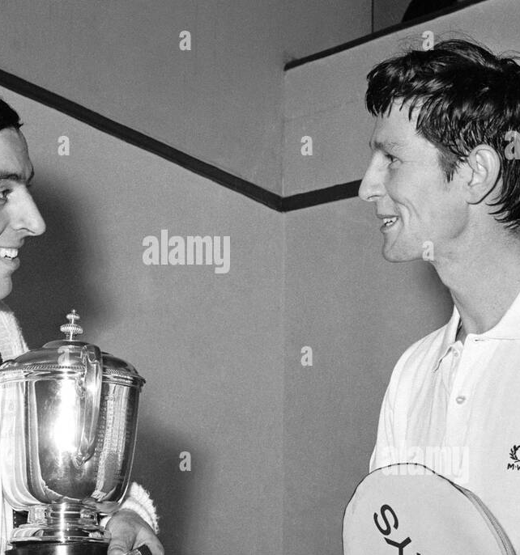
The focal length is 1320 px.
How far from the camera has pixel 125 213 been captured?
4.11 metres

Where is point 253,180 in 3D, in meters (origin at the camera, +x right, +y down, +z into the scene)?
(-0.02, -0.33, 4.44)

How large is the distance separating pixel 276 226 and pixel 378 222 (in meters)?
0.61

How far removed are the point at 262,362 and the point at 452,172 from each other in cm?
231

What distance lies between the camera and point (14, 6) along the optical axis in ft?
13.0

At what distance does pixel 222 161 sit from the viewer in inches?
173

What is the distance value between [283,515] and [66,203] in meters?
1.29

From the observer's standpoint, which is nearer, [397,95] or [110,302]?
[397,95]

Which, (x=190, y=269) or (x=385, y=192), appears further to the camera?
(x=190, y=269)

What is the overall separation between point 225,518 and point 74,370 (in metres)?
2.36

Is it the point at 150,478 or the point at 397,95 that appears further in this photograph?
the point at 150,478

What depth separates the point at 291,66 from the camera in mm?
4520

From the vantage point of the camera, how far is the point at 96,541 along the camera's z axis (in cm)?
196

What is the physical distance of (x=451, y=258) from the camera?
213 cm

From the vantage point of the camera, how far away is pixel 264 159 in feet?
14.7

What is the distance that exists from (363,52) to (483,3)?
0.52 meters

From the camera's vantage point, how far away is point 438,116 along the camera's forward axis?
218cm

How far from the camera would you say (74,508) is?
2.03 metres

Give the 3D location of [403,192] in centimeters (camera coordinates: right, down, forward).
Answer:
(24, -14, 220)

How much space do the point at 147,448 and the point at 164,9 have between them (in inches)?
55.7

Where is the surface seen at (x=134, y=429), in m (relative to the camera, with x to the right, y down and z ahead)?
(-0.21, 0.25, 2.14)
